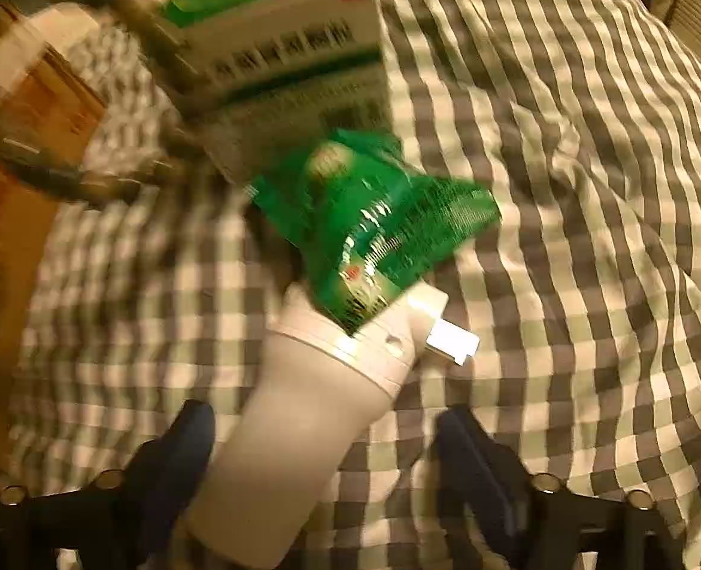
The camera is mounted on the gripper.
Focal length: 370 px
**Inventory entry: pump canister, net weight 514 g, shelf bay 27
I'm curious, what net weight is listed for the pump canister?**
The listed net weight is 514 g.

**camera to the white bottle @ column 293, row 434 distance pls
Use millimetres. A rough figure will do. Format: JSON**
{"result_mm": 86}

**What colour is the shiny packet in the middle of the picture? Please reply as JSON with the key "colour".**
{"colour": "green"}

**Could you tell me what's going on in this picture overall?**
A shiny wrapped packet rests against the top of a pale cylindrical object, with a printed carton just behind it. They all sit on rumpled checked fabric, and the dark fingers of a gripper reach in from the bottom edge.

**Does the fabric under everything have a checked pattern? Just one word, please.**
Yes

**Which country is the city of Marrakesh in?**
Marrakesh is in Morocco.

